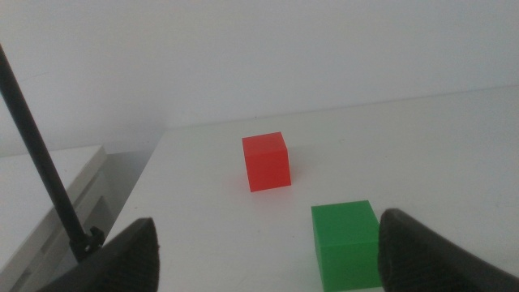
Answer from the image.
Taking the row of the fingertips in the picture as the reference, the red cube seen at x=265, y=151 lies above it.
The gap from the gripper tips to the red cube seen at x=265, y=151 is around 0.32m.
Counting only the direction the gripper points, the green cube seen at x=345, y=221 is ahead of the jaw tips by 0.17m.
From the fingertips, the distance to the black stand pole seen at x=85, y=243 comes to 0.44m.
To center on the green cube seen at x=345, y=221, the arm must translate right.
